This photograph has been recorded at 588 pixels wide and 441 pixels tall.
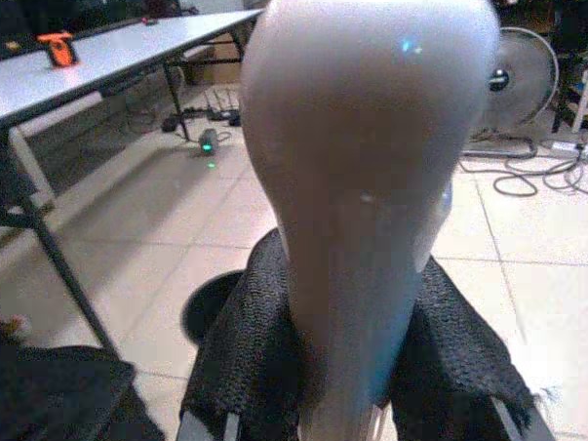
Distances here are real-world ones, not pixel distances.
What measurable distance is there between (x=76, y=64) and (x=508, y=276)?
52.22 inches

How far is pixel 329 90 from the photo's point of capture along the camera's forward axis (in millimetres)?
59

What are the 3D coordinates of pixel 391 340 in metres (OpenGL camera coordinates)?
(0.015, -0.019, -0.063)

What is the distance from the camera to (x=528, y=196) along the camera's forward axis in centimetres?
142.2

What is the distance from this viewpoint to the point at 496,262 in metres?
1.16

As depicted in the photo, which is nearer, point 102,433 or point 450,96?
point 450,96

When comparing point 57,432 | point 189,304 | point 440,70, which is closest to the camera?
point 440,70

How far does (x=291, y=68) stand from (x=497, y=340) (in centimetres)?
5.6

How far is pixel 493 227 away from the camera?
1301 millimetres

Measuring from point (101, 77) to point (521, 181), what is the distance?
1449 millimetres

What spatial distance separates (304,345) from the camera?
0.06 meters

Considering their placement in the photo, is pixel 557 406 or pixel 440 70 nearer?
pixel 440 70

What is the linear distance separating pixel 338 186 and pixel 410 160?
12 mm

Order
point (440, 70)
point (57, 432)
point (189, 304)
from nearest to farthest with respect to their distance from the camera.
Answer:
point (440, 70) → point (57, 432) → point (189, 304)

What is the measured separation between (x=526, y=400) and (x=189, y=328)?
2.690 feet

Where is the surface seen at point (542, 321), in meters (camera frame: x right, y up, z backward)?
(0.620, -0.252, -0.977)

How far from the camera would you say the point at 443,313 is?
0.216ft

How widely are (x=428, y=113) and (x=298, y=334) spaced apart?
3.9 centimetres

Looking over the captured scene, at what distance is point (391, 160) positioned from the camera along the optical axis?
60 millimetres

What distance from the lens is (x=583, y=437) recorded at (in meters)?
0.76

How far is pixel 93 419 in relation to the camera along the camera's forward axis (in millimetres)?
656

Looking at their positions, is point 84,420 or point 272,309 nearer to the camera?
point 272,309

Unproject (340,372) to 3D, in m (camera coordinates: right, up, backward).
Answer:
(0.007, -0.024, -0.063)
